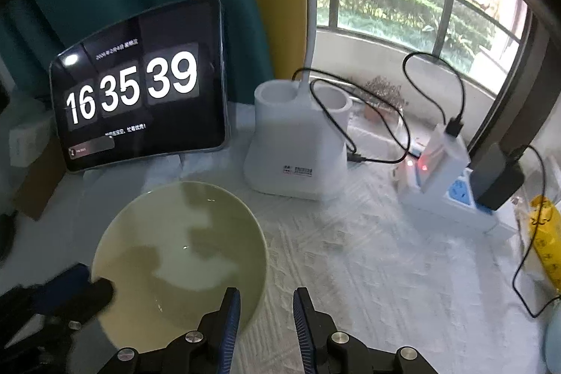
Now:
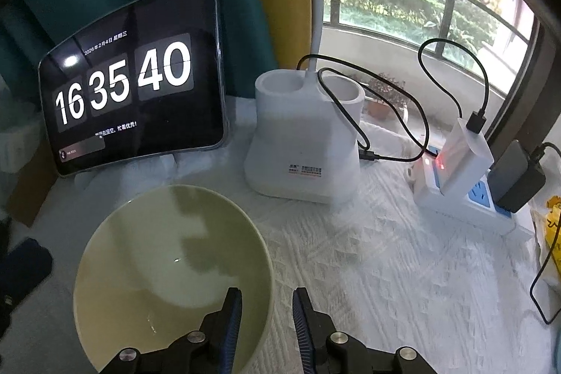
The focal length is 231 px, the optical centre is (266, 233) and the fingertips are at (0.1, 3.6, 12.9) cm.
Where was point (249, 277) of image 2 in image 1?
[247, 264]
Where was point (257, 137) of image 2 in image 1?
[255, 141]
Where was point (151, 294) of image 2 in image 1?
[158, 279]
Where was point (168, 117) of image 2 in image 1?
[175, 121]
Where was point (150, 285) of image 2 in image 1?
[158, 271]
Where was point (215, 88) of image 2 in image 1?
[219, 96]
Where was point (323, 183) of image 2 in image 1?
[314, 183]
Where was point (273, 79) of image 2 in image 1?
[270, 89]
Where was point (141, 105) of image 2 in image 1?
[150, 109]
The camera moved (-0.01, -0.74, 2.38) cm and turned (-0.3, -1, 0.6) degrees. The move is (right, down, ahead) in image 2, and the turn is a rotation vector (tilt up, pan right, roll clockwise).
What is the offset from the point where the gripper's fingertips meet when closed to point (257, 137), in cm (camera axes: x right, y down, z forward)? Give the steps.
Match in image 1: (255, 141)
Lens distortion: small
With the camera's turn undone = (255, 141) rotated by (0.3, 1, -0.6) degrees = (258, 140)
Disparity in y = 140 - 137 = 3 px, too small to triangulate
Depth by eye ≈ 20.5 cm
Right of the camera ≈ -0.9 cm
Down from the camera ≈ -9.1 cm
Offset = (right, down, depth) - fingertips = (-0.9, -9.1, 20.5) - (0.1, 3.6, 12.9) = (-1.0, -12.7, 7.6) cm
Would the fingertips close on that exact spot? no
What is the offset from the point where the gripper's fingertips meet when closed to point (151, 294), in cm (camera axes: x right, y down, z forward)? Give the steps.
Match in image 1: (158, 279)
Lens distortion: too large to triangulate
Depth by eye ≈ 15.2 cm
Right of the camera ≈ -8.5 cm
Down from the camera ≈ 4.6 cm
Offset = (right, down, depth) - fingertips = (-8.5, 4.6, 15.2) - (0.1, 3.6, 12.9) = (-8.6, 1.0, 2.3) cm
Would the fingertips close on that exact spot? no
